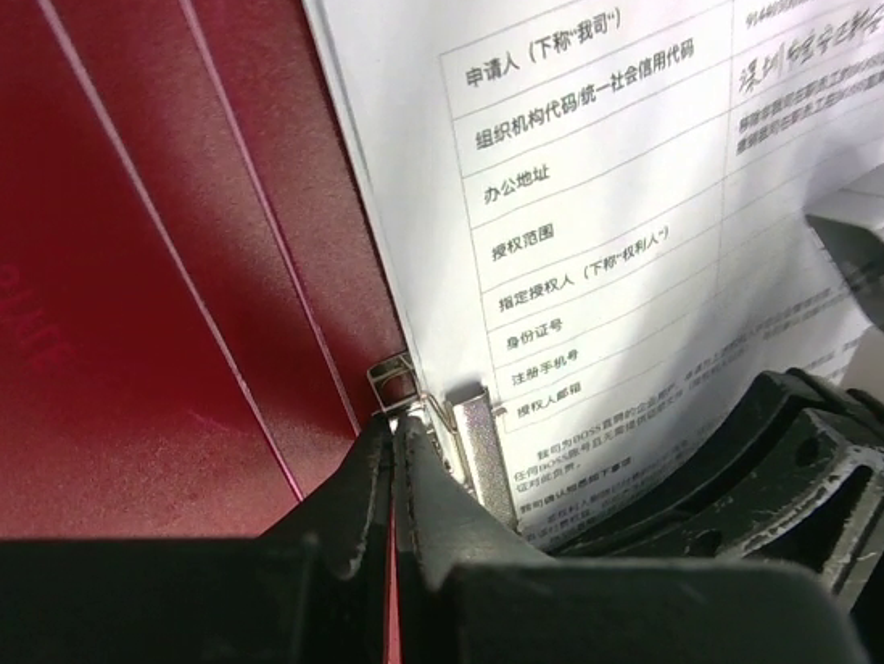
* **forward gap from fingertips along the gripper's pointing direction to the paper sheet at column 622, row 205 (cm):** 3.5
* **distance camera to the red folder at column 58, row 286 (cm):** 10.3
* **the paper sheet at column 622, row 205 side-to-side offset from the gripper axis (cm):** 5.2 to the right
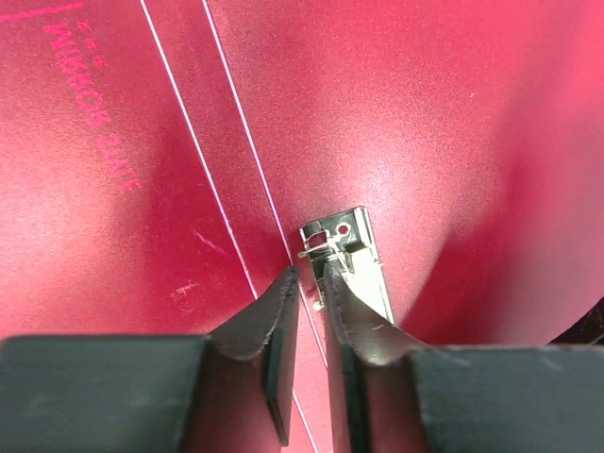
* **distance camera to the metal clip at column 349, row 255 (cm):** 14.5
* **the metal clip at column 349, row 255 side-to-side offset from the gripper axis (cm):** 1.6 to the right
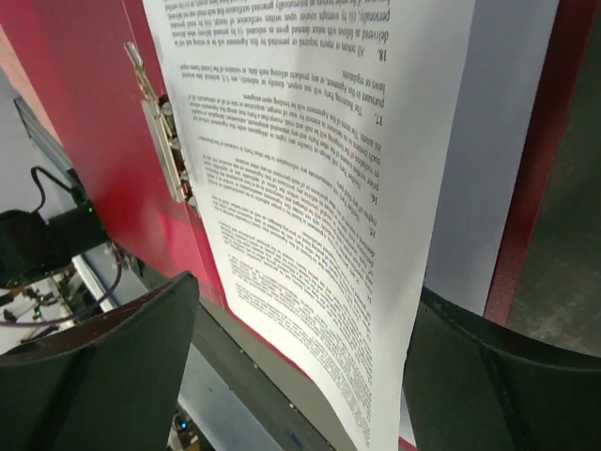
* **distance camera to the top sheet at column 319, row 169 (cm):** 17.2
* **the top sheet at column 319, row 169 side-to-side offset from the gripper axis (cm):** 1.3 to the right
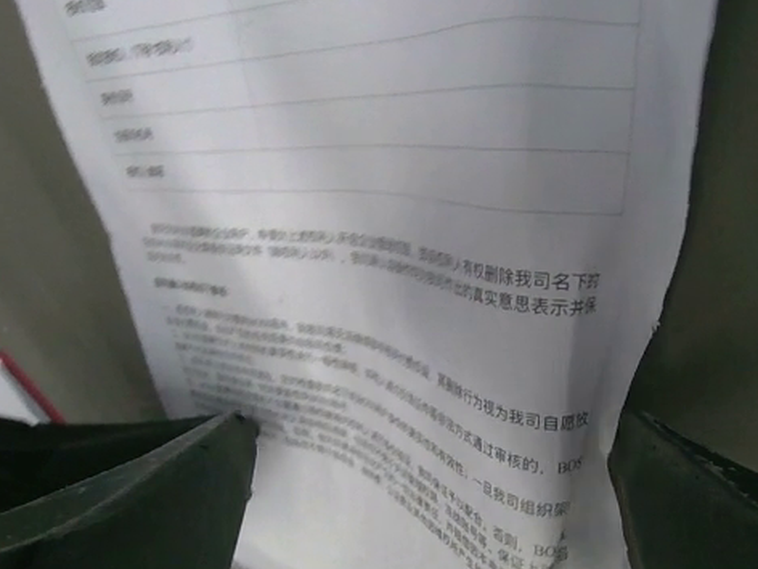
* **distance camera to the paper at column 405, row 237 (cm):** 15.5
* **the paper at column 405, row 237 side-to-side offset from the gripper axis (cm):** 0.7 to the left
